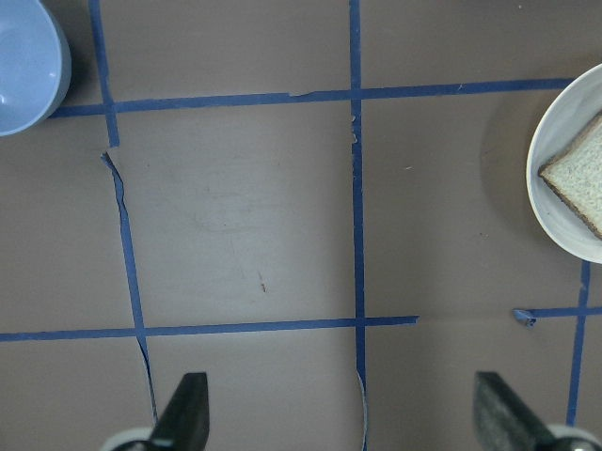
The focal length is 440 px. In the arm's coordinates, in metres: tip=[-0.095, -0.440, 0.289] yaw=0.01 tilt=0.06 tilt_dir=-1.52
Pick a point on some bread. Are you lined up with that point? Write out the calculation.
Bread: at (574, 173)
Spot straight below the gripper: (316, 232)
Error right in the image ~ 0.248 m
Error up in the image ~ 0.057 m
Image right, in the arm's axes = (cos(yaw), sin(yaw)) = (cos(0.01), sin(0.01)) = (1.000, 0.010)
Image up, in the arm's axes = (-sin(yaw), cos(yaw)) = (-0.010, 1.000)
Move = error right * image right + error up * image up = 0.248 * (1.000, 0.010) + 0.057 * (-0.010, 1.000) = (0.247, 0.059) m
Target = tip + move = (-0.095, -0.440) + (0.247, 0.059) = (0.152, -0.381) m
Distance to move = sqrt(0.247**2 + 0.059**2) = 0.254 m
Lined up (within 0.02 m)? 0.254 >= 0.02, so no
